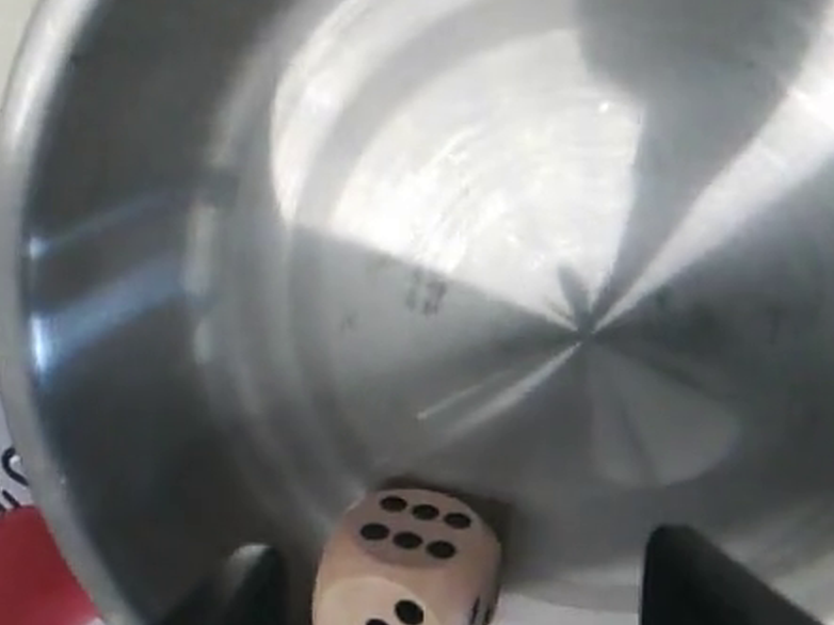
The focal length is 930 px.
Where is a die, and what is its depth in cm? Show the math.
Pixel: (411, 561)
Opposite edges: (318, 569), (491, 616)
Span in pixels = sqrt((491 - 318)^2 + (616 - 569)^2) = 179 px
Real span ≈ 3.3 cm
Distance from the camera = focal length * real span / span in pixels = 930 * 3.3 / 179 = 17.1 cm
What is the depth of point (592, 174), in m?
0.157
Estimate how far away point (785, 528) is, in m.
0.168
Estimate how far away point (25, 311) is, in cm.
14.5
